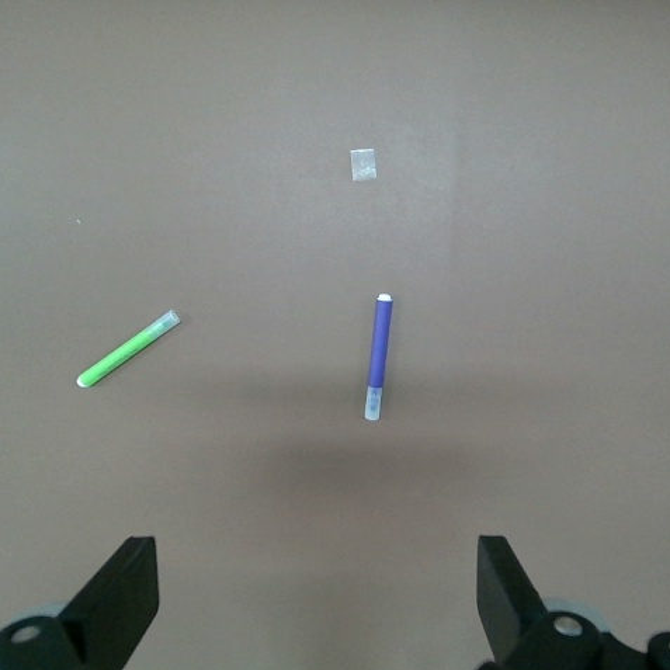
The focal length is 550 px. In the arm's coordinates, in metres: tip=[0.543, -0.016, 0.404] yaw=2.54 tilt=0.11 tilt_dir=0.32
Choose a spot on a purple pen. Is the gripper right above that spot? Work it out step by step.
Purple pen: at (377, 358)
Going straight down, the gripper lands at: (368, 335)
Error right in the picture ≈ 0.010 m
Error up in the picture ≈ -0.023 m
Picture right, in the arm's axes = (cos(yaw), sin(yaw)) = (cos(2.54), sin(2.54)) = (-0.824, 0.566)
Picture up, in the arm's axes = (-sin(yaw), cos(yaw)) = (-0.566, -0.824)
Move = error right × picture right + error up × picture up = 0.010 × (-0.824, 0.566) + (-0.023) × (-0.566, -0.824) = (0.005, 0.025) m
Target = tip + move = (0.543, -0.016) + (0.005, 0.025) = (0.548, 0.009) m
Length of the move = √(0.005² + 0.025²) = 0.025 m
Lined up (within 0.02 m)? 0.025 ≥ 0.02, so no
